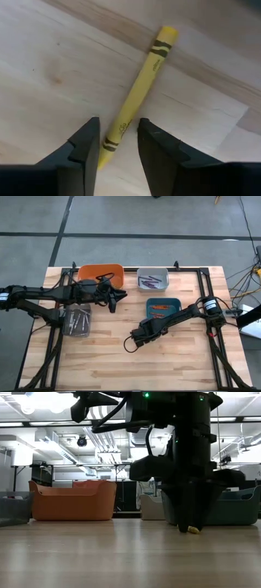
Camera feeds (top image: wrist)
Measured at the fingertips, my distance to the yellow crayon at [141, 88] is 2.8 cm.
